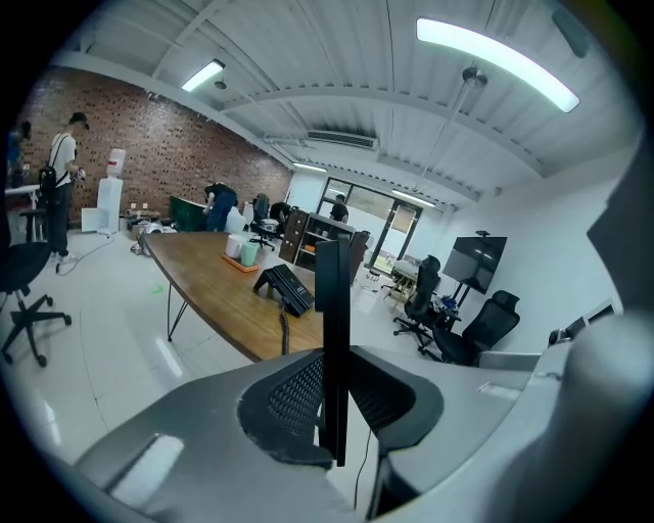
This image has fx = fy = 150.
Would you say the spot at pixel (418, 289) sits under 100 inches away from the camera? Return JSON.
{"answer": true}
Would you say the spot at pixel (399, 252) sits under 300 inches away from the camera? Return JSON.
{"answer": true}
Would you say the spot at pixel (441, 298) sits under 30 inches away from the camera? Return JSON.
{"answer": false}
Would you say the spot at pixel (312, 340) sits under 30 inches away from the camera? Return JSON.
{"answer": true}
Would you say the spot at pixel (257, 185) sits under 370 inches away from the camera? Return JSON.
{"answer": true}
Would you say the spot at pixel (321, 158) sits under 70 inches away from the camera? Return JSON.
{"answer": false}
